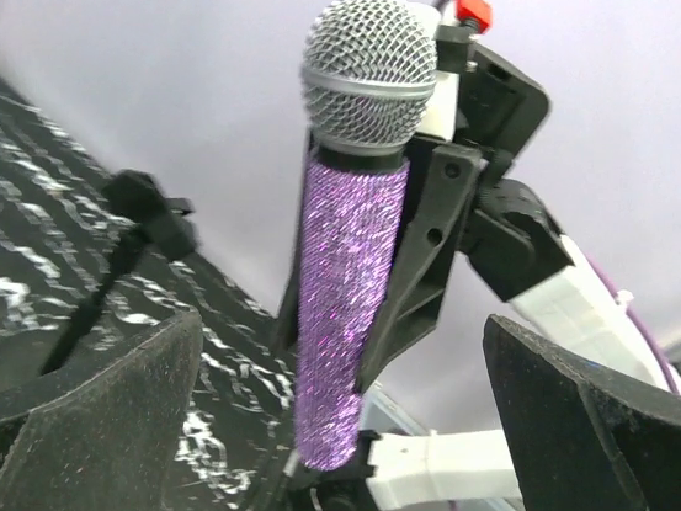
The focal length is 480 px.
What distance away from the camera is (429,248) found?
0.228 m

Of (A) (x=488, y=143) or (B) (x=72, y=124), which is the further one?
(B) (x=72, y=124)

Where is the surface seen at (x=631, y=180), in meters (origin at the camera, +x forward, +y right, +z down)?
(0.588, 0.360, -0.093)

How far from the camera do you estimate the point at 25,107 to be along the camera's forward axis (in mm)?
714

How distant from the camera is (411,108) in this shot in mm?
169

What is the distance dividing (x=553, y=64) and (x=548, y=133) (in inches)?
3.14

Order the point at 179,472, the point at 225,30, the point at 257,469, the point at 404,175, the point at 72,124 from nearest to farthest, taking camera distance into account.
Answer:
the point at 404,175 < the point at 179,472 < the point at 257,469 < the point at 225,30 < the point at 72,124

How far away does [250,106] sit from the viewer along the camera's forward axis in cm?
66.4

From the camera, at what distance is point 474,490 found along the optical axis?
462 mm

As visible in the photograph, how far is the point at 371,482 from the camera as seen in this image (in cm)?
48.5

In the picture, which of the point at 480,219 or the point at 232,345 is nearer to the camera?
the point at 480,219

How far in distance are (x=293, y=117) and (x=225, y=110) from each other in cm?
10.1

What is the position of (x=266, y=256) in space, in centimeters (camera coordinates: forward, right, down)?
(76.0, -11.5, 0.2)

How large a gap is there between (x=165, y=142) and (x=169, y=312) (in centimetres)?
25.8

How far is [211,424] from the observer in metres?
0.584

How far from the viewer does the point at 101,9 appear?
2.202 ft

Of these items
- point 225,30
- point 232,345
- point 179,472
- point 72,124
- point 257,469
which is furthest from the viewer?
point 72,124

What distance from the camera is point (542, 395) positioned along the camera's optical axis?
10.4 cm

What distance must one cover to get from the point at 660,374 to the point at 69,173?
74.2cm

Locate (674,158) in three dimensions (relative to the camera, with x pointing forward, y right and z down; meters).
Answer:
(0.565, 0.398, -0.116)

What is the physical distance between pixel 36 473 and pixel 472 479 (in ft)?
1.510

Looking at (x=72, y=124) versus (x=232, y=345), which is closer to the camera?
(x=232, y=345)

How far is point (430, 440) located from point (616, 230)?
0.370 m
